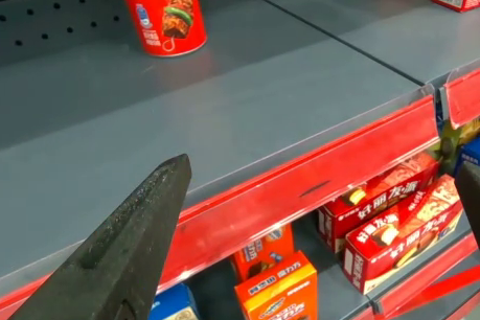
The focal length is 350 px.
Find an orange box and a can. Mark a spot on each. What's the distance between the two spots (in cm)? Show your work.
Orange box: pixel (278, 294), depth ≈ 42.3 cm
Can: pixel (166, 16), depth ≈ 30.9 cm
Difference across the image ≈ 29.8 cm
Depth difference = 42.3 - 30.9 = 11.4 cm
Straight-line distance = √(difference across the image² + depth difference²) = √(29.8² + 11.4²) = 31.9 cm
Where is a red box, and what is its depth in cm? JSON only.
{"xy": [406, 230], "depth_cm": 54.2}
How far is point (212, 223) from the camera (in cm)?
22.1
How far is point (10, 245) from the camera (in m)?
0.198
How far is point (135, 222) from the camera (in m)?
0.092
